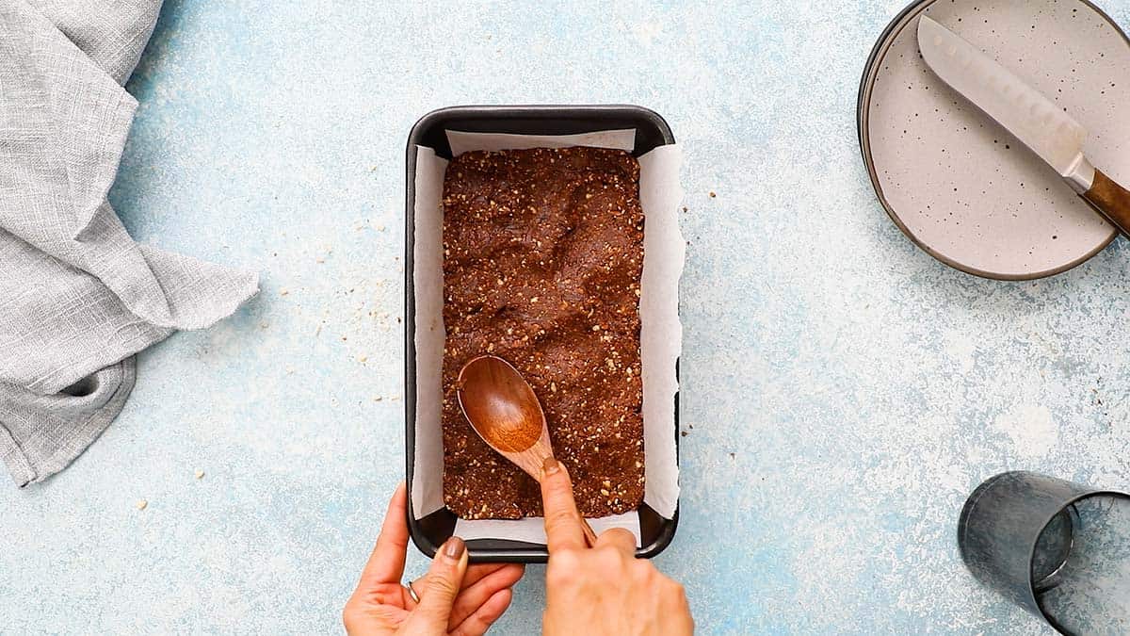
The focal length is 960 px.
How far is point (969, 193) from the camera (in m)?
0.578
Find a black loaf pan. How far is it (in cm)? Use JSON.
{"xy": [520, 125], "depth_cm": 52.3}
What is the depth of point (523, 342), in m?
0.533
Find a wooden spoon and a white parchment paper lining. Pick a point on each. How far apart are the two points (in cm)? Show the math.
Wooden spoon: pixel (508, 416), depth ≈ 52.1 cm
White parchment paper lining: pixel (649, 316), depth ≈ 53.7 cm
Offset in the image plane ≈ 9.5 cm
Depth offset = 53.7 - 52.1 = 1.6 cm
Straight-line distance = √(offset in the image plane² + depth offset²) = √(9.5² + 1.6²) = 9.6 cm
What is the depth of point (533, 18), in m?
0.595
